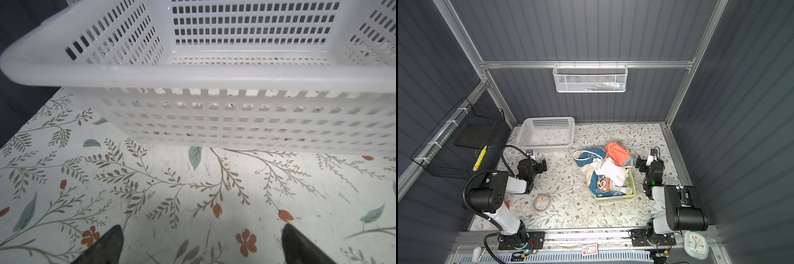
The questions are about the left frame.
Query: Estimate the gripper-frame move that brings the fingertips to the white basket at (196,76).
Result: Left: 0.2 centimeters / up: 8.0 centimeters / forward: 2.1 centimeters.
